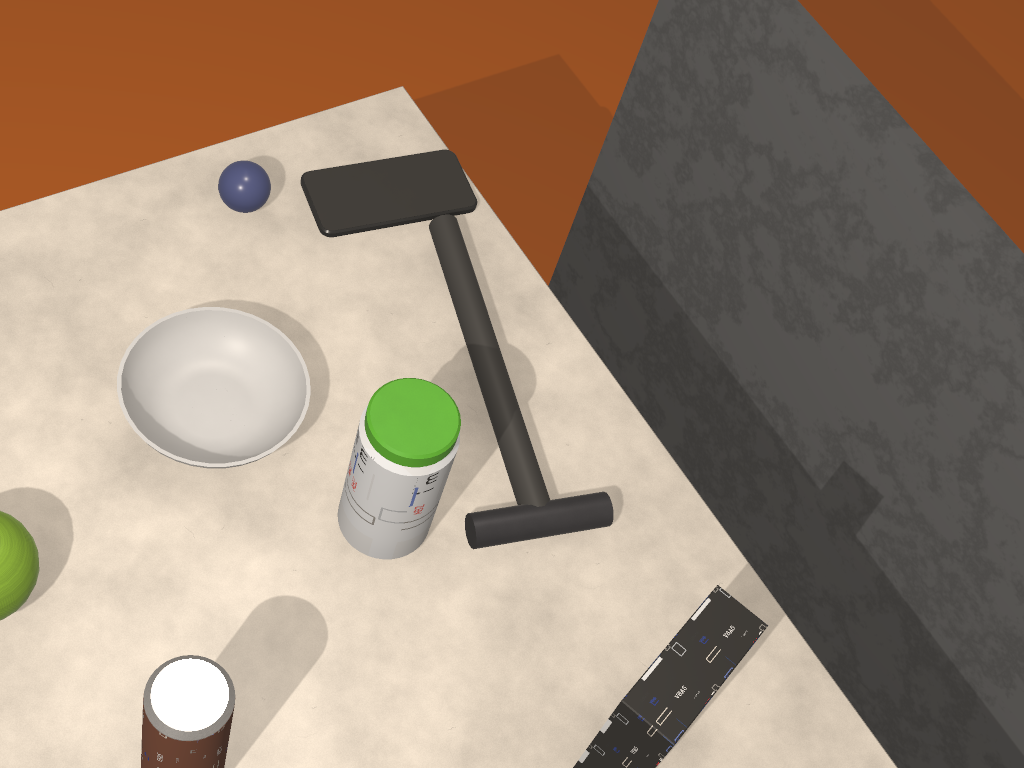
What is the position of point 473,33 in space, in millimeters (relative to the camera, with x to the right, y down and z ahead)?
(-58, -532, 2311)

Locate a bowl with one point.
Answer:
(213, 387)

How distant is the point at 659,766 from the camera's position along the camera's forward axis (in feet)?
3.523

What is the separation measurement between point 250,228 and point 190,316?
127 mm

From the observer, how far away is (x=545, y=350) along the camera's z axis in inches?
49.28

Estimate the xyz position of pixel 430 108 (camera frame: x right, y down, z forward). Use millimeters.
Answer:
(-118, -399, 2208)

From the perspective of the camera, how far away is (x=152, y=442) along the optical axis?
3.575 feet

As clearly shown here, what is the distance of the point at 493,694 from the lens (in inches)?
42.40

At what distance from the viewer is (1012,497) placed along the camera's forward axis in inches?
53.44

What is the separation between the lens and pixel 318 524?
112.1 centimetres

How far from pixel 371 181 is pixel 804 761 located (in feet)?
1.936

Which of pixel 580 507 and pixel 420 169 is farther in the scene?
pixel 420 169

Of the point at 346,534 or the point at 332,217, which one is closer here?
the point at 346,534

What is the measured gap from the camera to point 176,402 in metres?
1.147

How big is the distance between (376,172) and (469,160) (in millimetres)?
875

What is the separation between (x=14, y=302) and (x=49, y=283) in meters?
0.031

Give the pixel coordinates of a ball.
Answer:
(244, 186)

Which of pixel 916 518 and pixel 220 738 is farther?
pixel 916 518

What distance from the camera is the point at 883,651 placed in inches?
63.06
